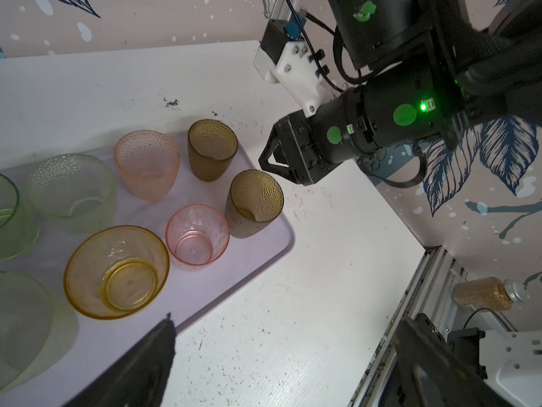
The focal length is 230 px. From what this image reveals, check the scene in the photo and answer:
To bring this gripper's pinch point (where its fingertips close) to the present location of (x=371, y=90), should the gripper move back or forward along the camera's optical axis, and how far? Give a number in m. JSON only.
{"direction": "forward", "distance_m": 0.078}

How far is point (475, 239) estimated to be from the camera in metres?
0.512

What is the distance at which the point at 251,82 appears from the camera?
22.20 inches

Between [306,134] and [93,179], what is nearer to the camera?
[306,134]

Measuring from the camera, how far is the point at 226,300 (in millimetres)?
341

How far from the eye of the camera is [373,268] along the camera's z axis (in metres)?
0.465

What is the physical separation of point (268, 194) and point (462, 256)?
557mm

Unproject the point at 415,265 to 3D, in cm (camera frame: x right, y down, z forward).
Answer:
(33.9, 13.5, 51.6)

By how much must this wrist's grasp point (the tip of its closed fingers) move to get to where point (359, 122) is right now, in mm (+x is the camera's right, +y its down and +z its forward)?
(69, -112, 90)

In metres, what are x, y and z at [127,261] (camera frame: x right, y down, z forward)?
(-0.185, 0.070, 0.312)

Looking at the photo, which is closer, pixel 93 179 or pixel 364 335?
pixel 93 179

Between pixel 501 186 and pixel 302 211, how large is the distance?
1.322ft

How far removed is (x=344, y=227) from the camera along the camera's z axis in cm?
48.2

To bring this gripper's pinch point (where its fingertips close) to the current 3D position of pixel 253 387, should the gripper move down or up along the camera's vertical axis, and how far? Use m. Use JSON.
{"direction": "down", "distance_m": 0.178}

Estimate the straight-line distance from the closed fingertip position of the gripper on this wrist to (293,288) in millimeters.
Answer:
304

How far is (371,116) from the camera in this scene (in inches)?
6.91

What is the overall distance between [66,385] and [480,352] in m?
0.486

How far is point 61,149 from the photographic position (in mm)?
345

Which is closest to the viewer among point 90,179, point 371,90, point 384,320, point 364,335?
point 371,90

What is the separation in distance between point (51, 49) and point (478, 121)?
605 millimetres

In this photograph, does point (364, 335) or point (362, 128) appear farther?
point (364, 335)

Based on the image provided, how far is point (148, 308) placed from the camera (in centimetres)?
30.4

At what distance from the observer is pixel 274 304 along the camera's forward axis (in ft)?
1.193

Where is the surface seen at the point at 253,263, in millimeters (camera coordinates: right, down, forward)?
(-27, 90, 376)

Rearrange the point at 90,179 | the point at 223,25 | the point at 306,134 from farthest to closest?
the point at 223,25 > the point at 90,179 > the point at 306,134

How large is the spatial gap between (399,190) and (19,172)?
729 millimetres

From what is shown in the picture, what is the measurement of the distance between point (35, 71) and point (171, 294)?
0.392m
